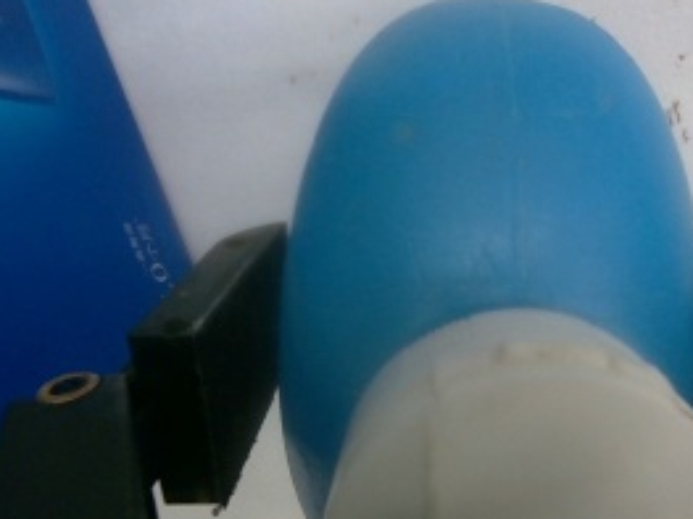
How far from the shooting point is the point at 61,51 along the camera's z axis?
0.19 m

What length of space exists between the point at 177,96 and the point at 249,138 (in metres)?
0.03

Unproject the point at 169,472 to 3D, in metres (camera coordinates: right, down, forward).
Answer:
(-0.023, 0.029, 0.081)

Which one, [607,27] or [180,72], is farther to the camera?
[180,72]

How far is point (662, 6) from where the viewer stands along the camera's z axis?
0.19 m

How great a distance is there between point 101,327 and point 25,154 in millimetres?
51

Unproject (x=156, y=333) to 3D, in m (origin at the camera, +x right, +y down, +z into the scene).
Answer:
(-0.023, 0.009, 0.075)

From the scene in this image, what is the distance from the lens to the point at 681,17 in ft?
0.64

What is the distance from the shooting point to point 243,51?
217 millimetres

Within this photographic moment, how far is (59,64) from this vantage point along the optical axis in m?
0.19

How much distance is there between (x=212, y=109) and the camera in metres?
0.22

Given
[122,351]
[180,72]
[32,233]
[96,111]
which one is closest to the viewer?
[32,233]

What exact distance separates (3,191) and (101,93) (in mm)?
69

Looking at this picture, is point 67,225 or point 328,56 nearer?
point 67,225

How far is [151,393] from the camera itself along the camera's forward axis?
78 mm

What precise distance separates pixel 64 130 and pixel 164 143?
50 mm

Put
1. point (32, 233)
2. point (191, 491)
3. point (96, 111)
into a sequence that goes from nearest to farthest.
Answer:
point (191, 491) < point (32, 233) < point (96, 111)

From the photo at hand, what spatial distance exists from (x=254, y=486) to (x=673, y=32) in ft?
0.82

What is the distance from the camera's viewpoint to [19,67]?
16.9 centimetres

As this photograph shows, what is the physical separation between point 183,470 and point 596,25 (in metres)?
0.20

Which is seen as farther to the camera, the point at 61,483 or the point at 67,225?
the point at 67,225

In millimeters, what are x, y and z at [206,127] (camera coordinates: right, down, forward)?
(-52, -50, 225)

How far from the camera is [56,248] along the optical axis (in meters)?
0.16
